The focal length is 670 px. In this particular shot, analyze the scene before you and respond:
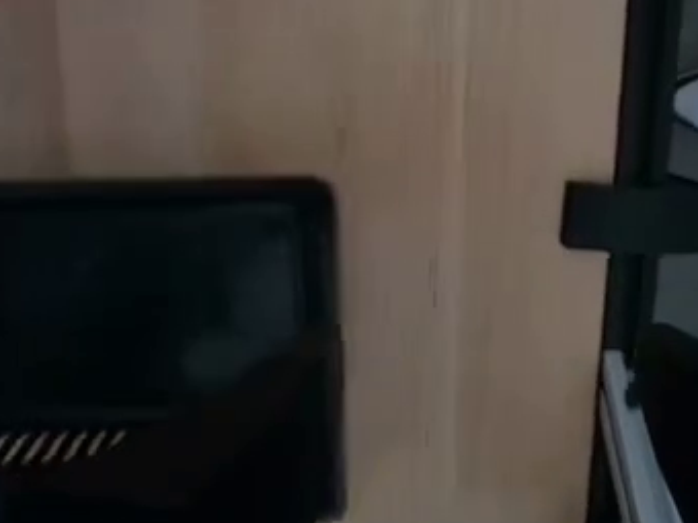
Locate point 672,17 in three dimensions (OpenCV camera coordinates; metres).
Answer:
(0.116, -0.088, 0.223)

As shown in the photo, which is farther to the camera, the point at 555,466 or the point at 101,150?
the point at 555,466

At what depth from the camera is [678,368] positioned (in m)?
0.086

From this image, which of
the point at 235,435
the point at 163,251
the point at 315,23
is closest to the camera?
the point at 235,435

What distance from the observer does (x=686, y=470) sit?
0.086 meters

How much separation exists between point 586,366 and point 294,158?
141mm

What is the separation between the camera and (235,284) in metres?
0.254

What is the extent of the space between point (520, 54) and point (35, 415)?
8.87 inches

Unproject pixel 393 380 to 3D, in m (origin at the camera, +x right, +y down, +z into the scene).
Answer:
(0.018, 0.047, 0.264)

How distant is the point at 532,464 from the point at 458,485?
0.032m

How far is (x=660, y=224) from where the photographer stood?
237 mm

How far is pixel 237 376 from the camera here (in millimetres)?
264

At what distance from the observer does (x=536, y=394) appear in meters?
0.265

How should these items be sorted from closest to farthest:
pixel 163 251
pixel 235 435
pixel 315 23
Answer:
1. pixel 235 435
2. pixel 315 23
3. pixel 163 251

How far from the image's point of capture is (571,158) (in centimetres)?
23.9

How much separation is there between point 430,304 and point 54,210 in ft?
0.452

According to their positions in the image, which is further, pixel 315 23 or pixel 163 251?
pixel 163 251

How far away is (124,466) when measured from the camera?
6.4 centimetres

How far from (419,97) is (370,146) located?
2.5cm

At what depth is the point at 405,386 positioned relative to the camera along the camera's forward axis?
0.265 m

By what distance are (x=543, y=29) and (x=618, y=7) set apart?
0.029m

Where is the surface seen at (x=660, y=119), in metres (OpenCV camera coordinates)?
(0.116, -0.053, 0.233)

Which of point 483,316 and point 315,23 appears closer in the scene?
point 315,23
